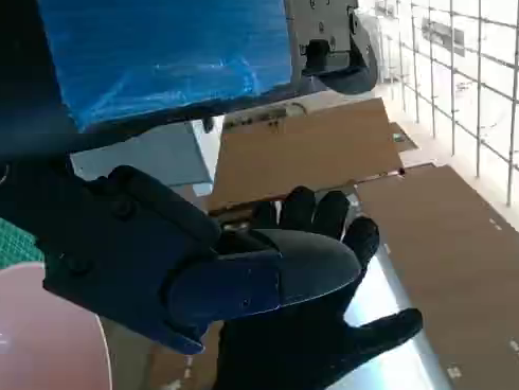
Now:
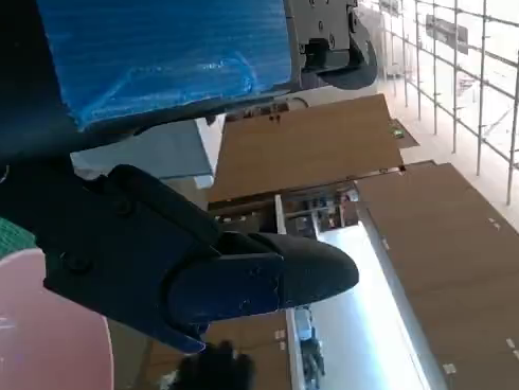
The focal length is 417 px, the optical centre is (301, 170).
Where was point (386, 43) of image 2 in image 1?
[382, 48]
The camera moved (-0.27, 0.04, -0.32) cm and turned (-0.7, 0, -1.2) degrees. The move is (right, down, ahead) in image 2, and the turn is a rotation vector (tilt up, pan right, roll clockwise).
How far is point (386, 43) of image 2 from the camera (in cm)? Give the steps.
In image 1: (382, 48)
Lens distortion: small
Corrected for the turn = (382, 48) rotated by (0.7, 0, 1.2) degrees = (385, 44)
Disparity in x = 385 - 386 = -1 px, too small to triangulate
Depth ≈ 542.8 cm
